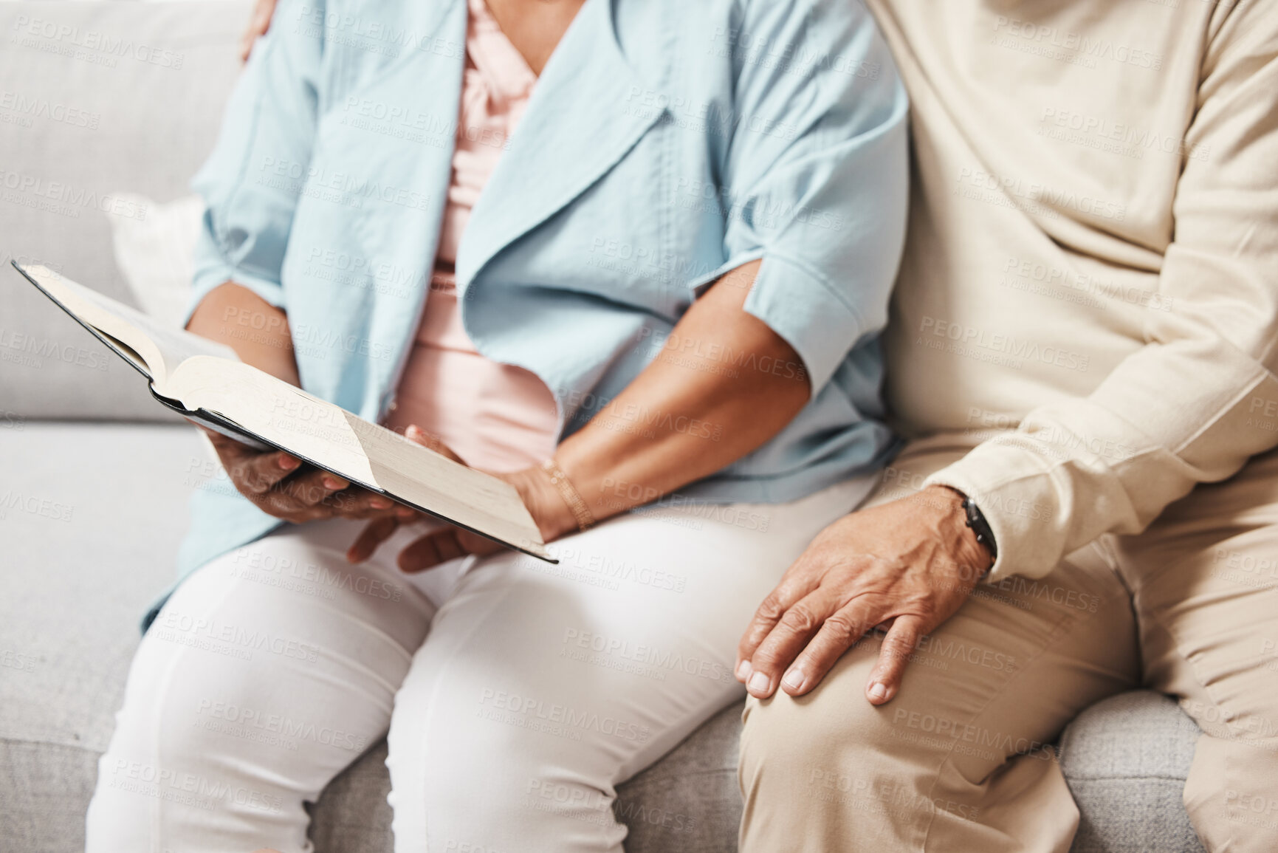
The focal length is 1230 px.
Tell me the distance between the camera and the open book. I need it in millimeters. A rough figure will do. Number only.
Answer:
727
